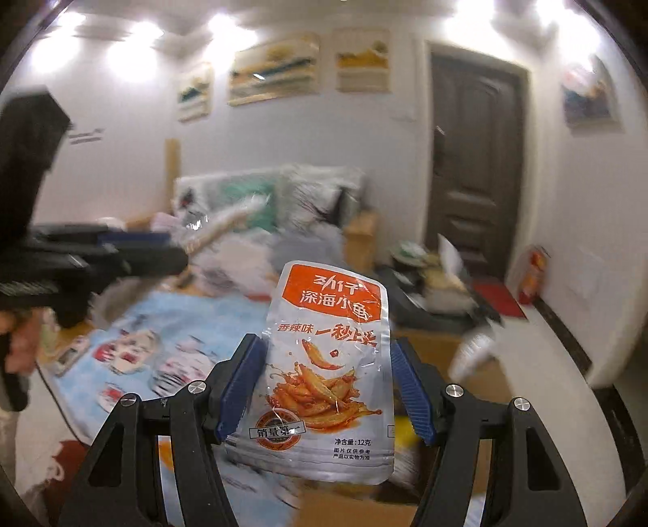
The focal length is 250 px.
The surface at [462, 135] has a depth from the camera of 1.55 meters.
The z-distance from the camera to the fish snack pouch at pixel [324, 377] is 0.11 meters.
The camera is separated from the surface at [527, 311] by 1.46 meters.
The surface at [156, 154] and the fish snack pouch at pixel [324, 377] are 2.66 meters apart.
